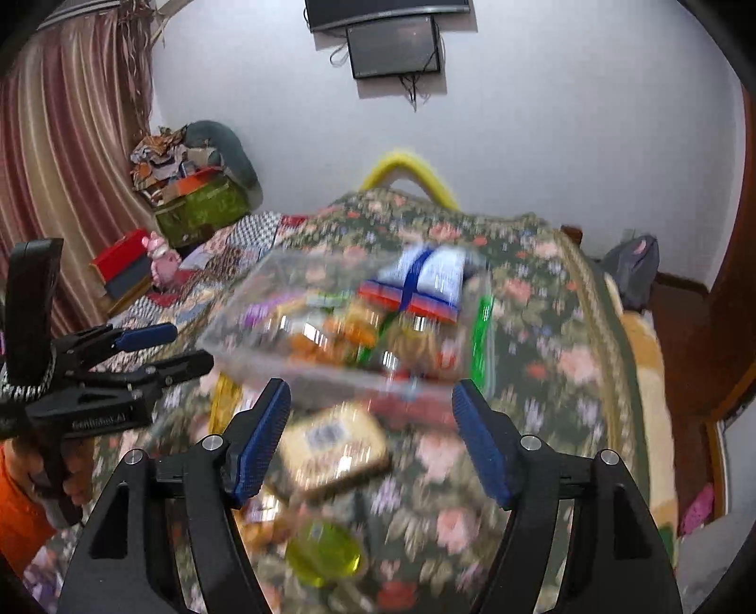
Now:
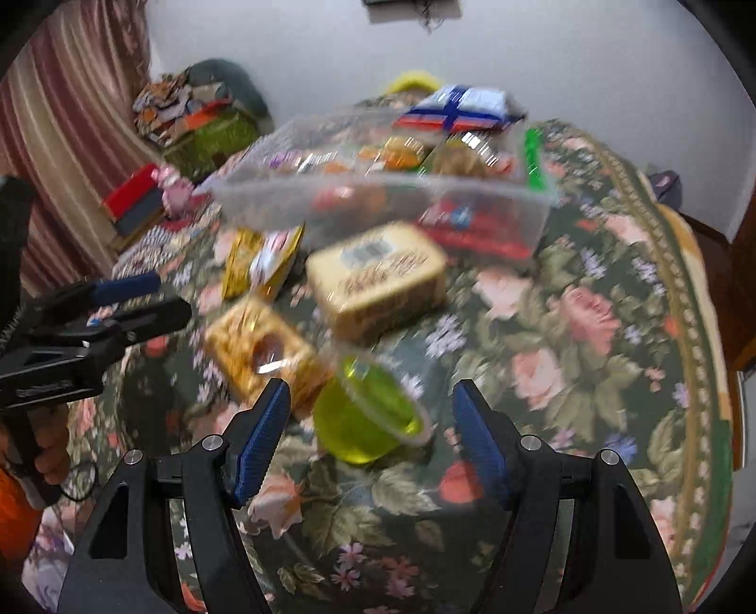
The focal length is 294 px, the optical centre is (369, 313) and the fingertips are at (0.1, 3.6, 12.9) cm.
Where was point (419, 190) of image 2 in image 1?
[368, 389]
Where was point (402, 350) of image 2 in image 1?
[352, 506]
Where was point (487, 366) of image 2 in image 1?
[416, 521]
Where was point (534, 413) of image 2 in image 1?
[453, 557]
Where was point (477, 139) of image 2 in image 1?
[428, 324]
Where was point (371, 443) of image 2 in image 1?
[325, 572]
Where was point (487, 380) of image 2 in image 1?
[415, 532]
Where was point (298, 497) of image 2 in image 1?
[277, 599]
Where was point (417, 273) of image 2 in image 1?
[363, 459]
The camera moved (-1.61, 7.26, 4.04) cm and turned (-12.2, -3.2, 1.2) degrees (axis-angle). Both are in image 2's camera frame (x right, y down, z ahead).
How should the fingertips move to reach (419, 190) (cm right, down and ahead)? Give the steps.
In image 1: (368, 389)
Lens distortion: too large to triangulate
Depth ≈ 14.4 cm
Right of the camera ≈ 2.7 cm
Down from the camera ≈ -6.5 cm
Offset = (right, down, depth) − fingertips = (2.7, -6.5, 14.4) − (0.1, 3.6, 12.9) = (2.6, -10.1, 1.5) cm
Would the fingertips close on that exact spot? no
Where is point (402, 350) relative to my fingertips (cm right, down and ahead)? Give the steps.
In image 1: (352, 506)
Lens distortion: too large to triangulate
Depth ≈ 14.9 cm
Right of the camera = (x − centre x) × depth ÷ focal length = (402 − 369) × 14.9 ÷ 294 = 1.7 cm
Down from the camera = (y − centre y) × depth ÷ focal length = (350 − 313) × 14.9 ÷ 294 = 1.9 cm
Offset = (right, down, depth) − fingertips = (1.7, 1.9, 14.9) − (0.1, 3.6, 12.9) = (1.6, -1.7, 2.0) cm
Would the fingertips close on that exact spot? no
